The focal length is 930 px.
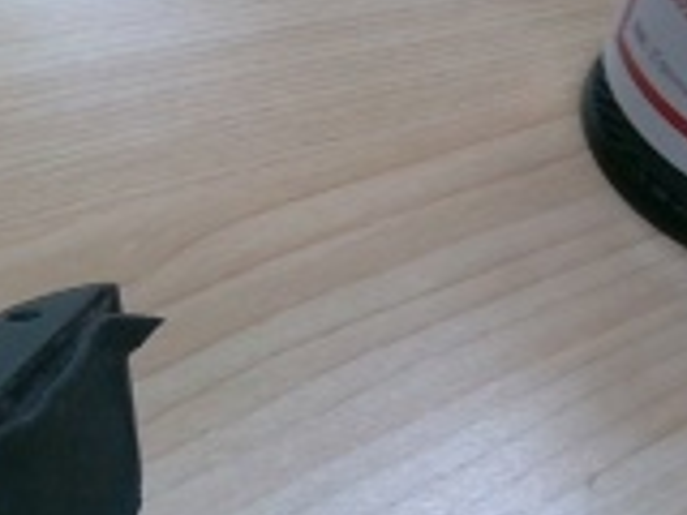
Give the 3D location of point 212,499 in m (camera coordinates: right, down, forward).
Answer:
(-0.020, 0.038, 0.145)

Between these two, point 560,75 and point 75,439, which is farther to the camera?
point 560,75

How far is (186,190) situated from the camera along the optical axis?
18.5 cm

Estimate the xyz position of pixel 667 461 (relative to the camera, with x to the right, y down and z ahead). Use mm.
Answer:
(56, 35, 153)

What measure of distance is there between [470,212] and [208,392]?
0.213 feet

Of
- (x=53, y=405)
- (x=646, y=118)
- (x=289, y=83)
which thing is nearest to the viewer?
(x=53, y=405)

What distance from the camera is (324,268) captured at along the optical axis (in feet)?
0.575

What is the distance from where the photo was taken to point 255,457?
0.491ft

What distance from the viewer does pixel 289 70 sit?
210mm

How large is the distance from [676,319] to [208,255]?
3.52 inches

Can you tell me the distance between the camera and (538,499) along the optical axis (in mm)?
147

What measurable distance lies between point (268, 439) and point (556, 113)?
0.338ft

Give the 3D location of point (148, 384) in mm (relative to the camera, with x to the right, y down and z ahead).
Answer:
(-32, 21, 157)

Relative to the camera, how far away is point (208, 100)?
202mm

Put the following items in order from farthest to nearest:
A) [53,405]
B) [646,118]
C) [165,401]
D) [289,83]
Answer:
[289,83] → [646,118] → [165,401] → [53,405]

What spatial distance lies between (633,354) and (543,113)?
2.56 inches

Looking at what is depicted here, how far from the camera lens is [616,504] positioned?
148 mm

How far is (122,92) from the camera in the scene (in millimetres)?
201

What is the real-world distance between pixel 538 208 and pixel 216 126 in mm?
68

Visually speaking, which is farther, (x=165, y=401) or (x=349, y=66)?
(x=349, y=66)

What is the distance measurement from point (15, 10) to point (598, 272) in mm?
138

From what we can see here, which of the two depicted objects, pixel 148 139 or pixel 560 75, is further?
pixel 560 75

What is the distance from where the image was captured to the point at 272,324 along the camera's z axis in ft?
0.546
